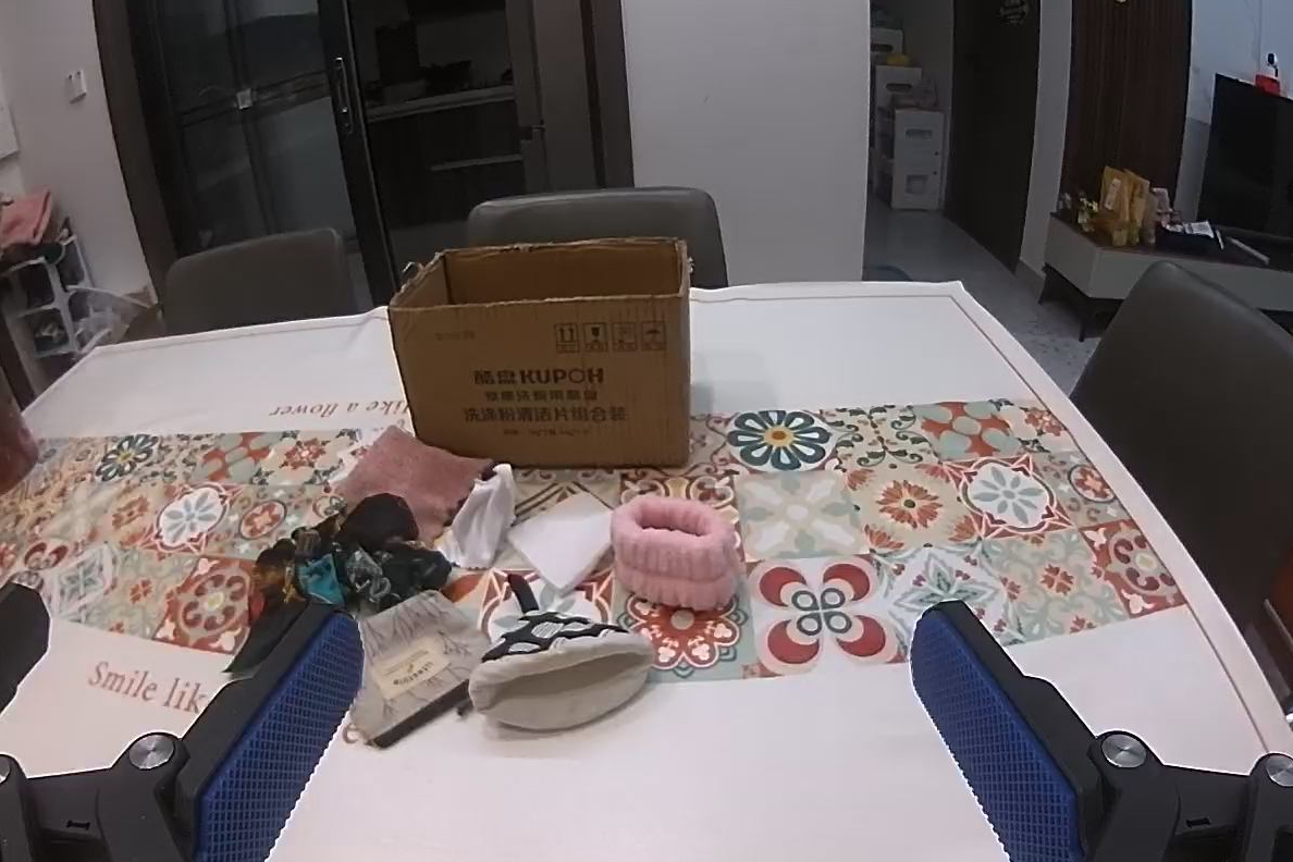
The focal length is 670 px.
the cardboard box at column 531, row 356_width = 23.0 centimetres
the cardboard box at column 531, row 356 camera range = 50.2 centimetres
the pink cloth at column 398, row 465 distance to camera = 52.6 centimetres
